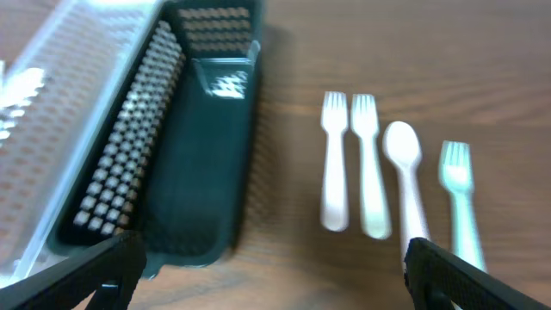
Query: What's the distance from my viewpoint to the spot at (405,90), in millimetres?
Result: Approximately 336 mm.
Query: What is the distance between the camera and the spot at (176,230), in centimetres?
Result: Approximately 27 cm.
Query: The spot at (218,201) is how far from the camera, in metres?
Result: Approximately 0.28 m.
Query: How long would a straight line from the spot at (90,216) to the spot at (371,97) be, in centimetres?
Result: Approximately 31 cm.
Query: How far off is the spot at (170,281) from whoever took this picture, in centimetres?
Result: Approximately 25 cm.
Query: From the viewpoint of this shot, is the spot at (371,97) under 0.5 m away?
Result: Yes.
